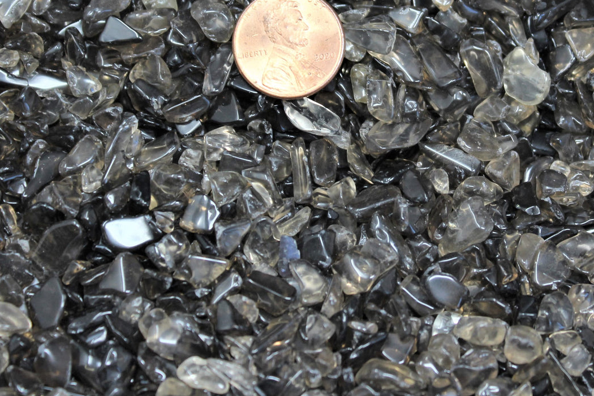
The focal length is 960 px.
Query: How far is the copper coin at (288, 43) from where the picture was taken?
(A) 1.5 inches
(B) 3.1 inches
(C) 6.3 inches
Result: C
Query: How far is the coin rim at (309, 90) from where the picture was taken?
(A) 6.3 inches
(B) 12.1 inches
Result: A
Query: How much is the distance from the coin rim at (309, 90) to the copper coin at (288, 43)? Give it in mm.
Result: 9 millimeters
